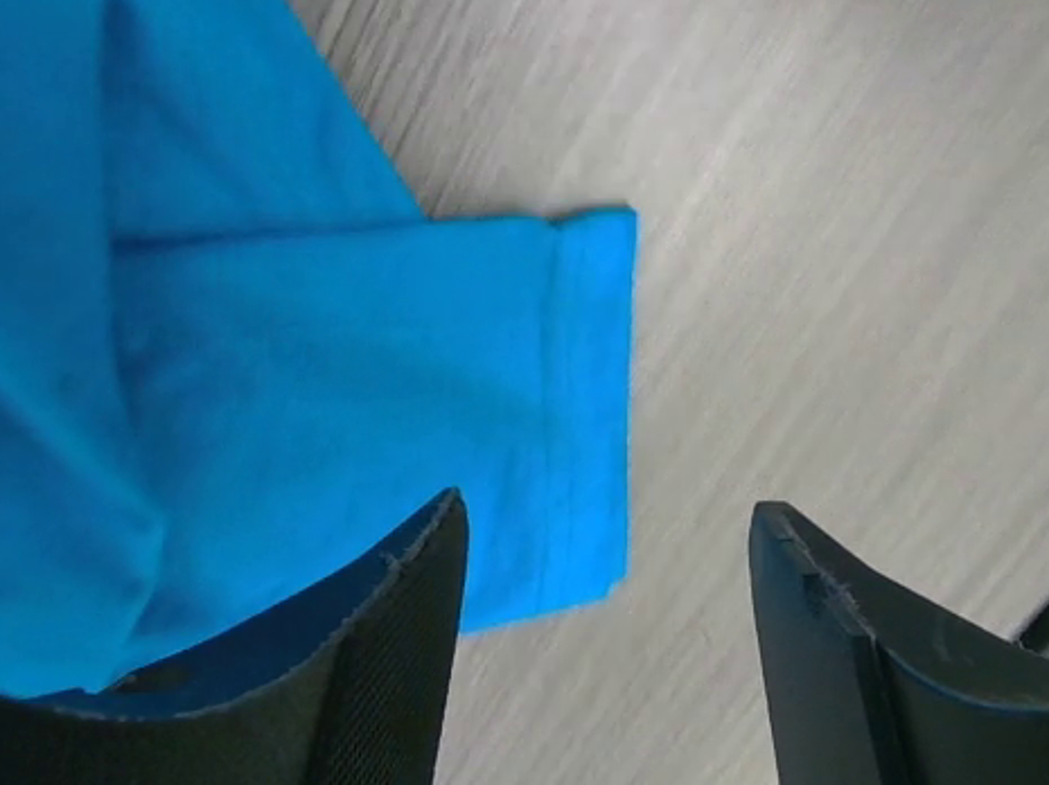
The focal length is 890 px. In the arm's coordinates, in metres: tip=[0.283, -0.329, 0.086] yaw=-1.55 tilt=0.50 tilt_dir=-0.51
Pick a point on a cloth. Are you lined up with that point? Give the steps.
Cloth: pixel (208, 357)
Where the gripper would land: (539, 357)
Offset right in the picture ≈ -0.071 m
Offset up in the picture ≈ 0.009 m
Picture right, in the arm's axes = (cos(yaw), sin(yaw)) = (cos(-1.55), sin(-1.55)) = (0.021, -1.000)
Picture up, in the arm's axes = (-sin(yaw), cos(yaw)) = (1.000, 0.021)
Move = offset right · picture right + offset up · picture up = -0.071 · (0.021, -1.000) + 0.009 · (1.000, 0.021) = (0.008, 0.071) m
Goal = tip + move = (0.283, -0.329) + (0.008, 0.071) = (0.291, -0.258) m
Length of the move = √(0.008² + 0.071²) = 0.071 m
Lined up (within 0.02 m)? 0.071 ≥ 0.02, so no
